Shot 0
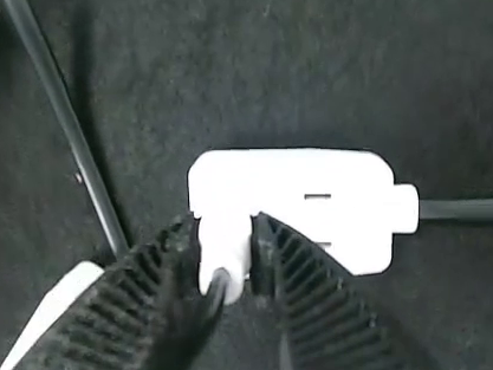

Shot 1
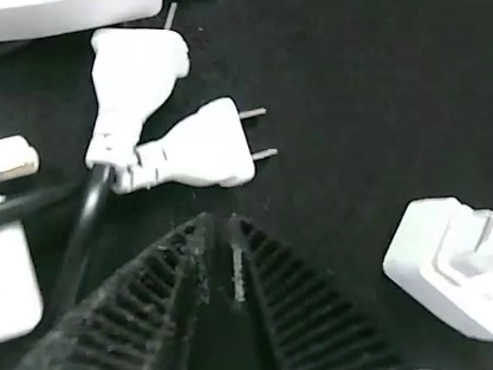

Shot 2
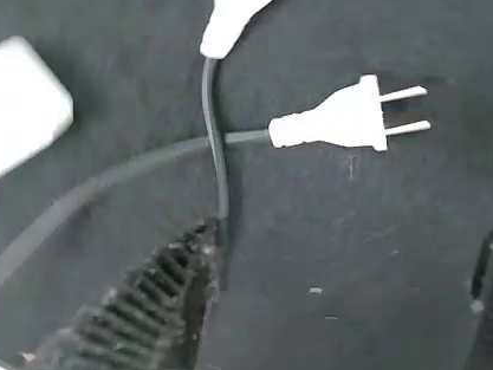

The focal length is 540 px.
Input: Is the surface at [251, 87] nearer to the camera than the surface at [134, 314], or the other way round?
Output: The surface at [134, 314]
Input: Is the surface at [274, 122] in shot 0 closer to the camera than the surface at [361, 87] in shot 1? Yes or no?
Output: Yes
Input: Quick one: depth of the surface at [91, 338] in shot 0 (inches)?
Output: 3.6 in
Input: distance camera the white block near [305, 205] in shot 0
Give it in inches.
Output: 5.2 in
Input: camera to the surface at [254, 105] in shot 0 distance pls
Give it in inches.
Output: 5.4 in
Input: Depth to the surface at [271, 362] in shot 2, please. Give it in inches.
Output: 9.5 in
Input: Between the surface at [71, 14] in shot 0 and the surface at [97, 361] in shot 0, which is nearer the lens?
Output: The surface at [97, 361] in shot 0
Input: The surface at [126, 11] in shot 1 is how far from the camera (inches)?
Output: 5.2 in
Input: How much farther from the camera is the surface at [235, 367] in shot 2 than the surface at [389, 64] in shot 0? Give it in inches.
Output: 4.4 in
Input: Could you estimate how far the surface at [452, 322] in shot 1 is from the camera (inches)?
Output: 7.0 in
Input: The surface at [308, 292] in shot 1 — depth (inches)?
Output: 4.0 in
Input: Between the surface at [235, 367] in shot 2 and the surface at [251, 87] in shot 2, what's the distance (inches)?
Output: 5.1 in
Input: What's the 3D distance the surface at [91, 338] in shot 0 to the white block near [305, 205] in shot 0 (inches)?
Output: 2.4 in
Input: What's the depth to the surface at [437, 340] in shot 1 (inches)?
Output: 7.2 in
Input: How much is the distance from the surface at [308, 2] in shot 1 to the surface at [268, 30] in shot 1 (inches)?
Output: 0.7 in
